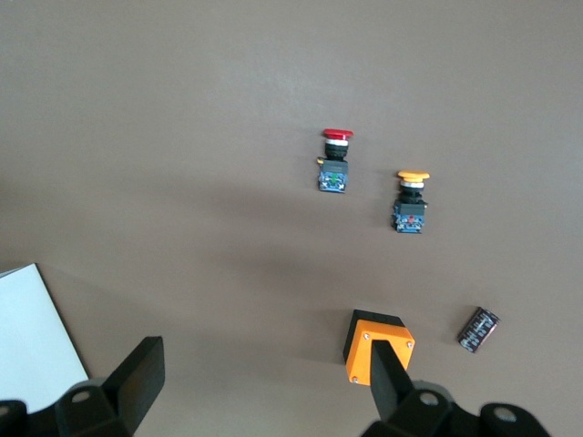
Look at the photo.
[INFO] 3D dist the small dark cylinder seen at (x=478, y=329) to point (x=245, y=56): 0.49 meters
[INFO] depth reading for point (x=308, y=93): 0.45 meters
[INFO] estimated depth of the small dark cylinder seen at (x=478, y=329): 0.50 meters
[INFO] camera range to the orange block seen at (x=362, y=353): 0.46 meters
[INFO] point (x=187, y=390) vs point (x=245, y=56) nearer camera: point (x=245, y=56)
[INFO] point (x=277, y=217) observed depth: 0.48 meters
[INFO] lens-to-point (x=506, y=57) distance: 0.44 meters
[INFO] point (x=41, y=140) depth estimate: 0.46 meters
